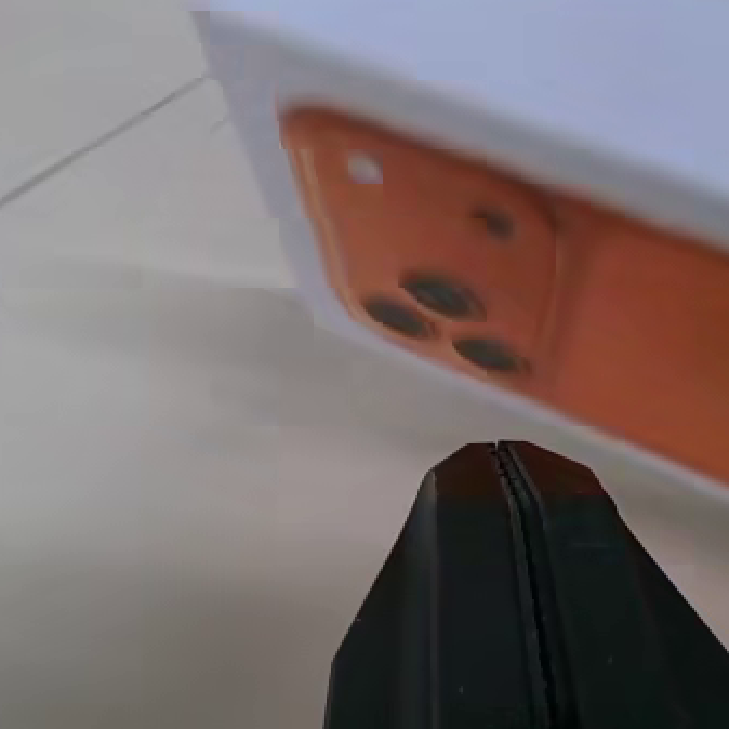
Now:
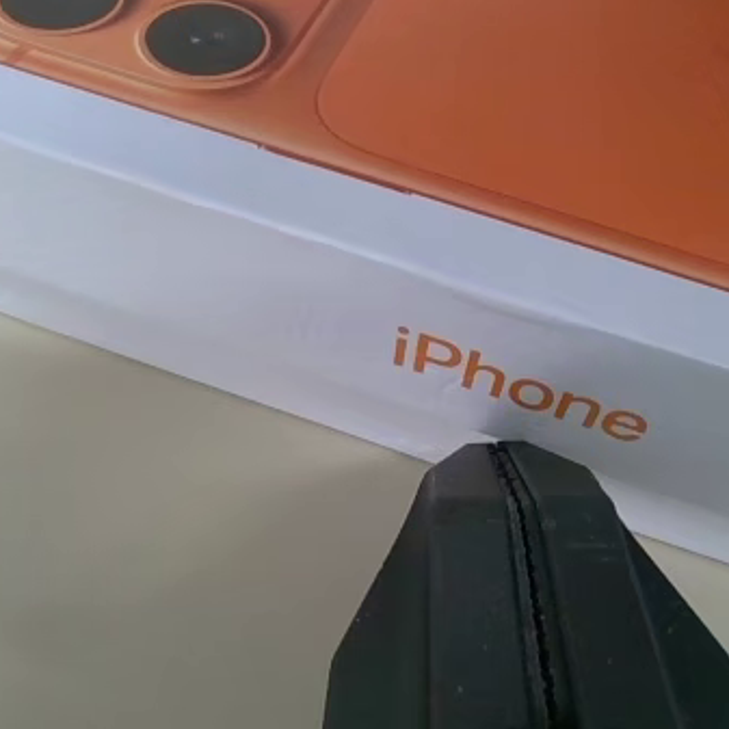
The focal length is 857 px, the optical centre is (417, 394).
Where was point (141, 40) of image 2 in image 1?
moved
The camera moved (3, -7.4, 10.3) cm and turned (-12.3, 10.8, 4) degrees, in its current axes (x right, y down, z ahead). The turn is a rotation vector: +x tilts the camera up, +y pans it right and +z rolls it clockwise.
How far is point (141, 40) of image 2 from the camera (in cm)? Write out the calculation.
Same point in image 1: it moved, so can't triangulate
Estimated depth ~ 9.4 cm
